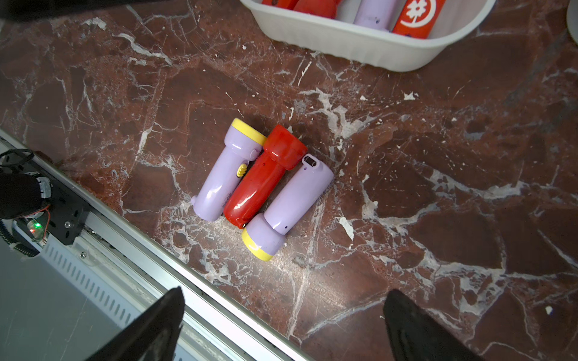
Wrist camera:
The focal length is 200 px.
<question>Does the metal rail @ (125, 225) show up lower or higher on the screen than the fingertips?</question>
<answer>higher</answer>
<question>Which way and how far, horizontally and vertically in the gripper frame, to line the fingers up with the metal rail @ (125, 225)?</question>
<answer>9.5 in left / 4.2 in down</answer>
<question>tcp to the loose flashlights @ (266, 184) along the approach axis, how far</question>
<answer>about 5.7 in</answer>
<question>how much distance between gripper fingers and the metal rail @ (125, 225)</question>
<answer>about 12.7 in</answer>
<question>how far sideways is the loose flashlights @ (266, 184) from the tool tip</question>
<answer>0.8 in left</answer>
